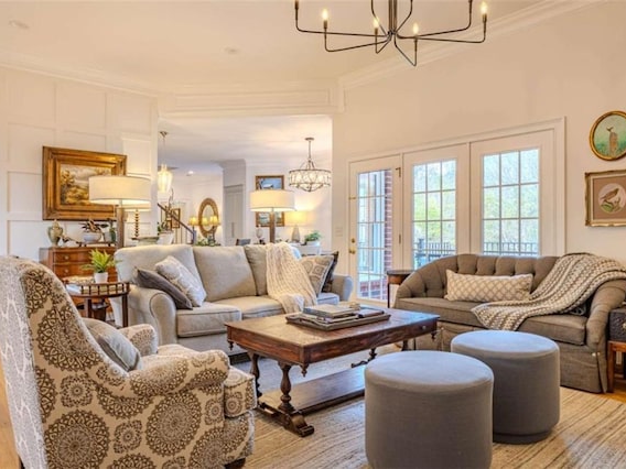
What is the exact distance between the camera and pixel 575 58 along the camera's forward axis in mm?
3975

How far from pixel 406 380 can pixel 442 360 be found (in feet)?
1.01

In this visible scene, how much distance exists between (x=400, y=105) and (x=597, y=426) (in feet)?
12.7

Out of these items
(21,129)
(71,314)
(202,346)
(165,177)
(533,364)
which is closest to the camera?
(71,314)

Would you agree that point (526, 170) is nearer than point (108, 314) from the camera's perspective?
Yes

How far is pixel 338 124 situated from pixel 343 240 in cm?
154

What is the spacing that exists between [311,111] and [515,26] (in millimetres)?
2598

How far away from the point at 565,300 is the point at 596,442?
1.28 m

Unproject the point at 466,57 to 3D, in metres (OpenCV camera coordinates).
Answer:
(1.59, -1.84, 4.76)

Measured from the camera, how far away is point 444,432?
6.06 feet

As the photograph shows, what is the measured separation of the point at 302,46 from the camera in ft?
16.1

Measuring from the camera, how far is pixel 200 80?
5.93 meters

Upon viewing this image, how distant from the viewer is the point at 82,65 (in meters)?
5.27

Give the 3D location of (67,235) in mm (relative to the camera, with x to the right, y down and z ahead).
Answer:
(-2904, 7, 5265)

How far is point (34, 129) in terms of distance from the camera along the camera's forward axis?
5.06 m

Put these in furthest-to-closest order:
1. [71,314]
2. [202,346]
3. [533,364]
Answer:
1. [202,346]
2. [533,364]
3. [71,314]

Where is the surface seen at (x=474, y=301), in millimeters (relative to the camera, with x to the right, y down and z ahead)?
(1375, 569, 3908)

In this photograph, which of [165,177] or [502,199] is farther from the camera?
[165,177]

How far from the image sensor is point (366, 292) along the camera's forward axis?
19.0ft

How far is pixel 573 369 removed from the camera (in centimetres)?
311

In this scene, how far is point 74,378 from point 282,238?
8497 mm

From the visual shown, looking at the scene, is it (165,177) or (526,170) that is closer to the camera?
(526,170)

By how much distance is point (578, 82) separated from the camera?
3964 mm
